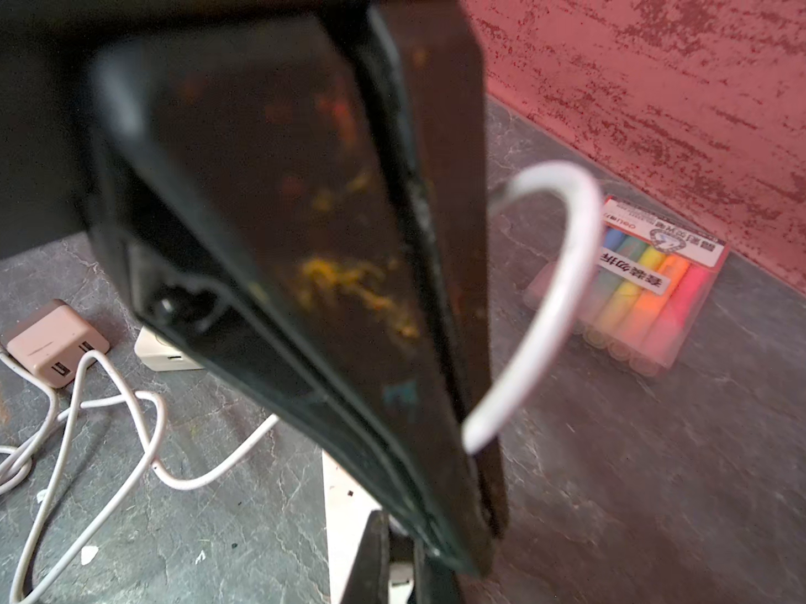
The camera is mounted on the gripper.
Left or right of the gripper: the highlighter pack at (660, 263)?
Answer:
right
